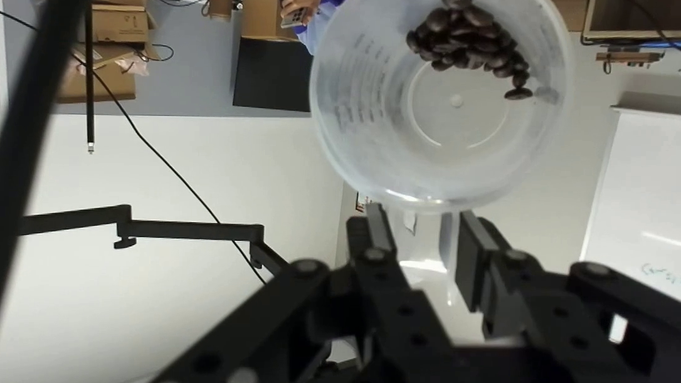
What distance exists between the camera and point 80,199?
1.977 m

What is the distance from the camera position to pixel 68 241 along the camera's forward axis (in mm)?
2070

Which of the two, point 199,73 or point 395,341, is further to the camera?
point 199,73

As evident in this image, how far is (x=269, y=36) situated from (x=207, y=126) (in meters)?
0.608

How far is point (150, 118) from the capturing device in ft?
6.664

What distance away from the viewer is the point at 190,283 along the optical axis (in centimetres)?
257.5

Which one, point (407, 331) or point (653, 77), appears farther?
point (653, 77)

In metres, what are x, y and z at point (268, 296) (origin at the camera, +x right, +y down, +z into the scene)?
(-0.017, 0.025, 0.110)

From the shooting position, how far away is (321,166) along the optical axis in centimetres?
278.7

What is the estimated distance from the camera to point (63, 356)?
89.42 inches

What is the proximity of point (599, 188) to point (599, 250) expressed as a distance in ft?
0.971

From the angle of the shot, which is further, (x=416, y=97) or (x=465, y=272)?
(x=416, y=97)

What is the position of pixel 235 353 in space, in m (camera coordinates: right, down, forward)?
(-0.021, 0.032, 0.092)

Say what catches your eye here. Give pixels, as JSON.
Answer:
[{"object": "measuring cup", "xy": [430, 143]}]

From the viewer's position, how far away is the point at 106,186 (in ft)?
6.641

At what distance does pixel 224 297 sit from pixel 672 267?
227.2 centimetres

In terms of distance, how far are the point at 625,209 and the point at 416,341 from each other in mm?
2390

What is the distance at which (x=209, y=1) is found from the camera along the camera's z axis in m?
1.881
